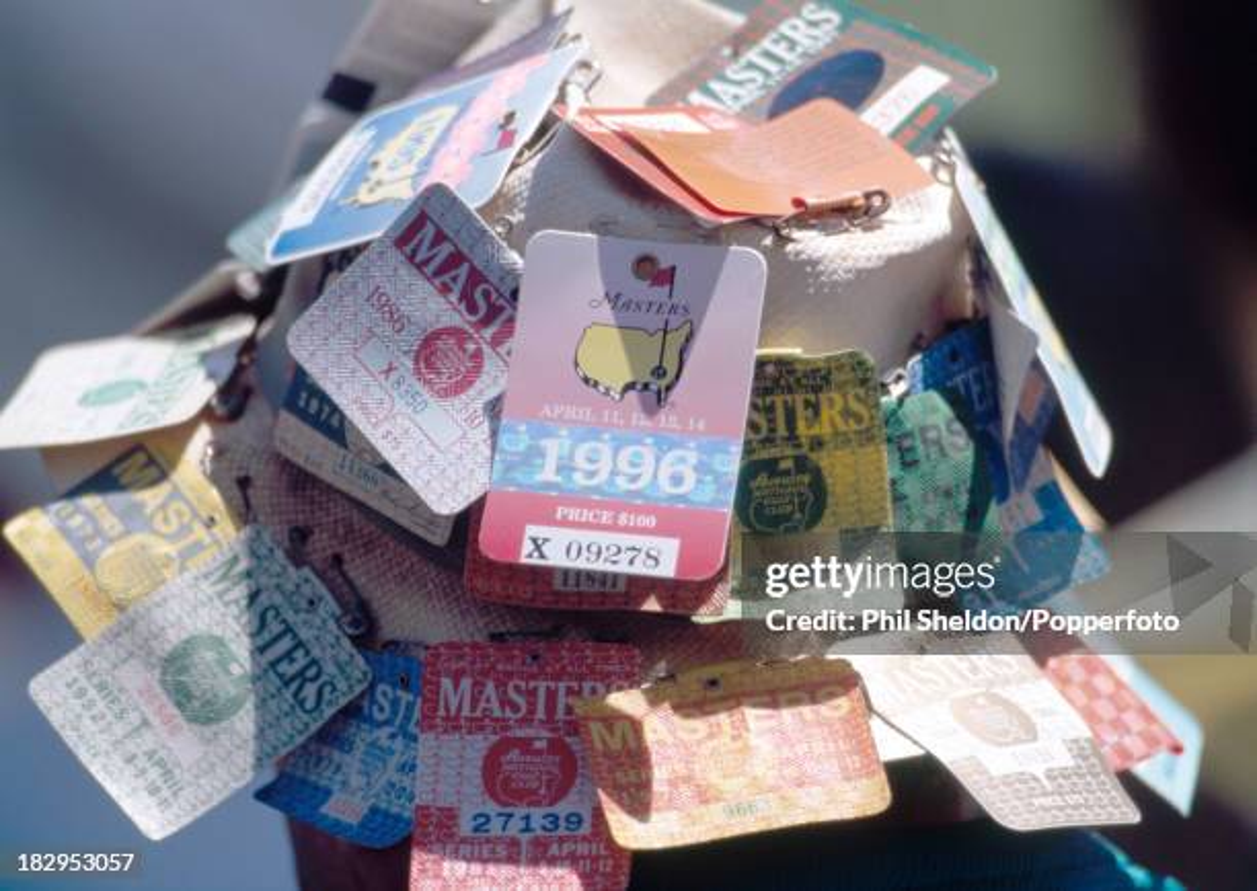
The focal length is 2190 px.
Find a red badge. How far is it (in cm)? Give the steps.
Location: (586, 586)
Endpoints: (465, 569), (726, 602)
Size in the image = √((726 - 465)² + (602 - 569)²) = 263 px
Actual size ≈ 7.1 cm
Distance = focal length · actual size / size in the image = 2190 · 7.1 / 263 = 59.1 cm
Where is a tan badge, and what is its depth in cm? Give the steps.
Location: (732, 752)
Endpoints: (592, 764), (871, 740)
Size in the image = √((871 - 592)² + (764 - 740)²) = 280 px
Actual size ≈ 7.5 cm
Distance = focal length · actual size / size in the image = 2190 · 7.5 / 280 = 58.7 cm
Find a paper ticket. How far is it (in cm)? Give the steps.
Location: (625, 405)
Endpoints: (592, 569), (662, 245)
Size in the image = √((662 - 592)² + (569 - 245)²) = 331 px
Actual size ≈ 8.7 cm
Distance = focal length · actual size / size in the image = 2190 · 8.7 / 331 = 57.6 cm
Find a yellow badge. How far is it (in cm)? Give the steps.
Location: (814, 446)
Endpoints: (806, 530), (820, 356)
Size in the image = √((820 - 806)² + (530 - 356)²) = 175 px
Actual size ≈ 4.8 cm
Distance = focal length · actual size / size in the image = 2190 · 4.8 / 175 = 60.1 cm
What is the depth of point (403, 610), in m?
0.626
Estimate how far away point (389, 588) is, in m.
0.628
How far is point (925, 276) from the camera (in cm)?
64.4
